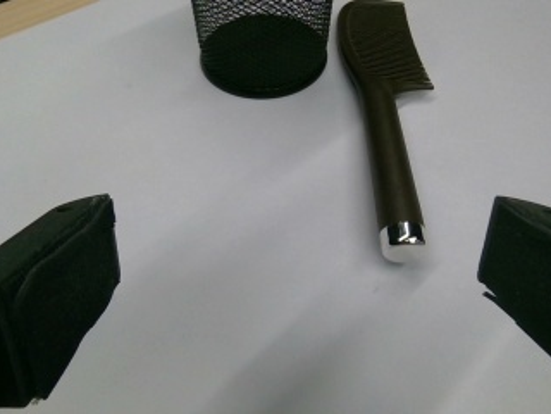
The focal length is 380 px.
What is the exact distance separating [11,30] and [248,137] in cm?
23.8

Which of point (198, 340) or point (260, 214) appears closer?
point (198, 340)

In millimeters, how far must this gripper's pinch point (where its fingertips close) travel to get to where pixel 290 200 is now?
74

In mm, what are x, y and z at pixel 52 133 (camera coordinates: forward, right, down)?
(213, -128, -42)

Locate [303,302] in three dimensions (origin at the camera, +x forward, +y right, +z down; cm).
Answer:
(15.7, 1.2, 4.0)

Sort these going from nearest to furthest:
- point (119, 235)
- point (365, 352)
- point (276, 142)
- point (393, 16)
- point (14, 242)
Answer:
point (14, 242)
point (365, 352)
point (119, 235)
point (276, 142)
point (393, 16)

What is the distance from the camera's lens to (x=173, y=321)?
6.02 inches

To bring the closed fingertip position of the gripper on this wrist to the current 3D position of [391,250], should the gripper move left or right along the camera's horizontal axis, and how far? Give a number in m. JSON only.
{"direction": "right", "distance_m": 0.040}

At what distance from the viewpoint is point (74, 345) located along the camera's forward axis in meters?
0.074

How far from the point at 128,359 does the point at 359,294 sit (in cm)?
9.7

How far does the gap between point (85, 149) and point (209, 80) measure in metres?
0.086

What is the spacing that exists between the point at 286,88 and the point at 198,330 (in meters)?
0.147

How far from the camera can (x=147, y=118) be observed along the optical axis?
21.9cm

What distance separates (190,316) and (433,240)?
11.4 cm

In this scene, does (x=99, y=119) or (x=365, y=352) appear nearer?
(x=365, y=352)

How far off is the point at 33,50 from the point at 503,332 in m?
0.323

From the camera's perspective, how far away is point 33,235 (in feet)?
0.232

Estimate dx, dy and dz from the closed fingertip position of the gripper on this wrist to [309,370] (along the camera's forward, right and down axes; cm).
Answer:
(3.1, 0.4, 6.0)

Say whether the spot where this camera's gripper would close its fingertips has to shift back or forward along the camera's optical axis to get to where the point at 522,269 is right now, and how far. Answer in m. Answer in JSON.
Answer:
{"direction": "back", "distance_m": 0.031}

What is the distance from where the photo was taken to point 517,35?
26.3 centimetres

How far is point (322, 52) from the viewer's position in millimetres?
228

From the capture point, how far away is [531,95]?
8.97 inches

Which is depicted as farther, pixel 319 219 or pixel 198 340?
pixel 319 219

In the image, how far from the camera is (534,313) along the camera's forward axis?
0.079 meters

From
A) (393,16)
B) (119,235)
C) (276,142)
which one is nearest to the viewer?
(119,235)

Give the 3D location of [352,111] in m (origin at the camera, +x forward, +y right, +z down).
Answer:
(0.221, 0.045, -0.057)

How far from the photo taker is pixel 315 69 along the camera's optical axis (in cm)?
23.0
